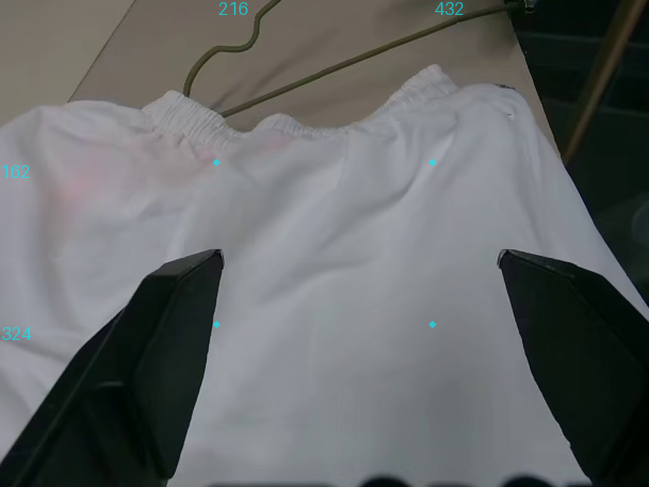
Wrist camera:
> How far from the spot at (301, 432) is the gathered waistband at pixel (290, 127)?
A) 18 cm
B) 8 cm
A
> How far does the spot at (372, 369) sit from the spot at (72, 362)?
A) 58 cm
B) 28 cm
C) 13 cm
C
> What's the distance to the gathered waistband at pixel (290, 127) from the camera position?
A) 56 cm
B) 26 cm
B
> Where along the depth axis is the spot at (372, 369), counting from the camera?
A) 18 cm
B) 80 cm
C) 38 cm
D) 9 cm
A
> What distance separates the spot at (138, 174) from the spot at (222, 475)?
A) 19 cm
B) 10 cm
A
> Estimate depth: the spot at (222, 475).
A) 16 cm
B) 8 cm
A
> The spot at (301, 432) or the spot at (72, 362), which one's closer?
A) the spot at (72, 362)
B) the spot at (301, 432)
A
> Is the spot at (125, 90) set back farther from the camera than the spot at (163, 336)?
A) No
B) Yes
B
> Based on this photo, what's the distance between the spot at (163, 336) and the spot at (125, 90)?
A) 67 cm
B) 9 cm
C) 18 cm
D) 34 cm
D
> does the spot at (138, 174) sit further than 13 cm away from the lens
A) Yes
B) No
A
